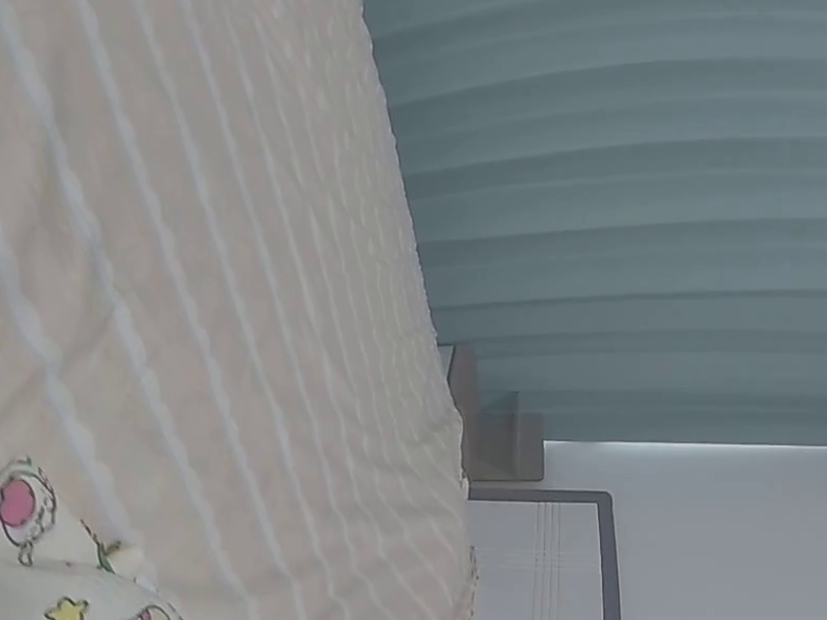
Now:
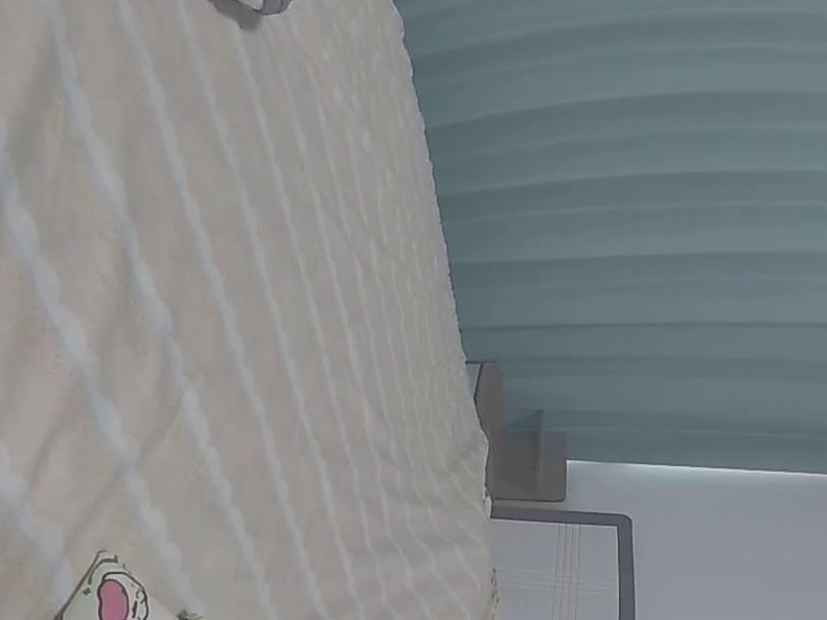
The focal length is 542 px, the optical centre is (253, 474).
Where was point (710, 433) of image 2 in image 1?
[688, 409]
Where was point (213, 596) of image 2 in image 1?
[153, 531]
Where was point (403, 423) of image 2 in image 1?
[369, 386]
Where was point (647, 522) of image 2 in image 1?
[629, 499]
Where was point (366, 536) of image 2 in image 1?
[331, 495]
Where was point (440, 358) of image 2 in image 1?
[409, 328]
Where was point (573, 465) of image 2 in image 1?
[551, 446]
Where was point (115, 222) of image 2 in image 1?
[40, 128]
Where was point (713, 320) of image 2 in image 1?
[687, 292]
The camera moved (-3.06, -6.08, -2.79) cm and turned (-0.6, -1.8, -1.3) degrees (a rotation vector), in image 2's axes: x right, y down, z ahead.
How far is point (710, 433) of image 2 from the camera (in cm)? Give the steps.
Same point in image 1: (688, 409)
Lens distortion: too large to triangulate
Depth: about 143.3 cm
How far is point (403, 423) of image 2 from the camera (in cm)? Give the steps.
Same point in image 1: (369, 386)
Lens distortion: small
Without the rotation = (369, 386) rotated by (0.6, 1.8, 1.3) degrees = (389, 382)
Disparity in y = 382 - 423 = -41 px
Pixels from centre = 382 - 474 = -92 px
Depth = (focal length * move down - pixels from centre * move ahead) / disparity = (542 * (-6.08) - (-92) * (-2.79)) / (-41) = (-3295.36 - 256.68) / (-41) = -3552.04 / (-41) = 86.6 cm
